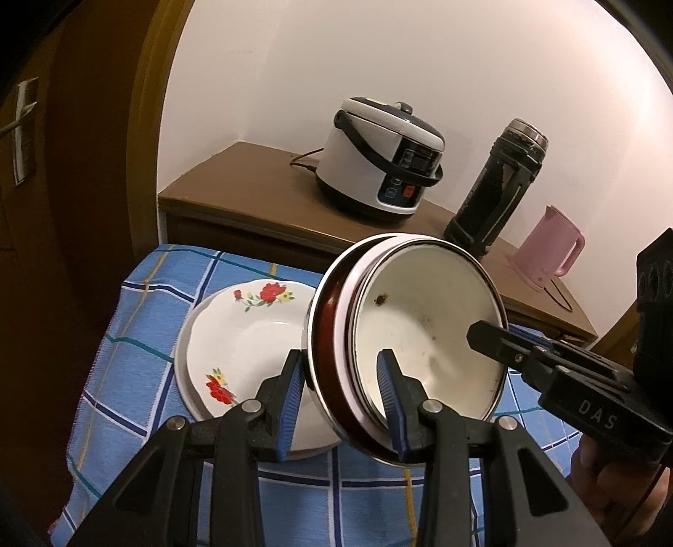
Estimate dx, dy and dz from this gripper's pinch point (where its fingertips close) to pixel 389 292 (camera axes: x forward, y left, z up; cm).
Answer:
(2.8, -3.2, 3.3)

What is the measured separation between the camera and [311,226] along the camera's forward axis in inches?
14.81

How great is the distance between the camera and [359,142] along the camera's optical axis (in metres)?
0.347

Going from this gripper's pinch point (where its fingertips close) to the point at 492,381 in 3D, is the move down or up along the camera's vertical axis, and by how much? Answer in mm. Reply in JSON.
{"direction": "down", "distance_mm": 22}

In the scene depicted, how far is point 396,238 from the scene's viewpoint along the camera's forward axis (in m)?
0.134

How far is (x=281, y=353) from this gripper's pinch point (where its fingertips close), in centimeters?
12.9

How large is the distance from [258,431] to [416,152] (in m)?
0.417

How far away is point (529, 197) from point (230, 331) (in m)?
1.008

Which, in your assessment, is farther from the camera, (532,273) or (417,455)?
(532,273)

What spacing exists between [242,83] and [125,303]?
1.707 ft

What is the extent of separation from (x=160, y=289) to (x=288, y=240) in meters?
0.201

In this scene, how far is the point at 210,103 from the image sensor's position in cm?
33.8

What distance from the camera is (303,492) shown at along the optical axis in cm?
16.2

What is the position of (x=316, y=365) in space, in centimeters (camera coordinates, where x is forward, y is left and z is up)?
(10.0, 0.9, -3.0)

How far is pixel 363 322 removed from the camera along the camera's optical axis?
0.493 feet

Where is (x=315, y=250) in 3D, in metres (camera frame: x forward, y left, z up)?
(0.392, 0.036, 0.060)

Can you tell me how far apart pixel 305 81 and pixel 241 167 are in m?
0.311

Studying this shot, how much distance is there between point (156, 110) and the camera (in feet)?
0.640

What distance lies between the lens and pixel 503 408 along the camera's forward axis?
0.985 feet

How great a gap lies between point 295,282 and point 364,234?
0.573ft

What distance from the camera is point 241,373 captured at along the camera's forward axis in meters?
0.212

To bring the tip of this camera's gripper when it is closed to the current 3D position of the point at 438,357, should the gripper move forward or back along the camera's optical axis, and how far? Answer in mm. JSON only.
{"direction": "forward", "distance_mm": 31}

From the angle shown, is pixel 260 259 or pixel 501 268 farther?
pixel 501 268

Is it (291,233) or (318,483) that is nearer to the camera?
(318,483)

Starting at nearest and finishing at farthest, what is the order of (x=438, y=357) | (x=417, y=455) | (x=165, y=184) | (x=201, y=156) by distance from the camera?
(x=417, y=455)
(x=438, y=357)
(x=165, y=184)
(x=201, y=156)

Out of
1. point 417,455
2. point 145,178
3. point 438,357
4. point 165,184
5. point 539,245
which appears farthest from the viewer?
point 539,245

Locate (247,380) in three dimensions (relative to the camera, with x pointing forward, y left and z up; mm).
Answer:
(210, 82, -81)
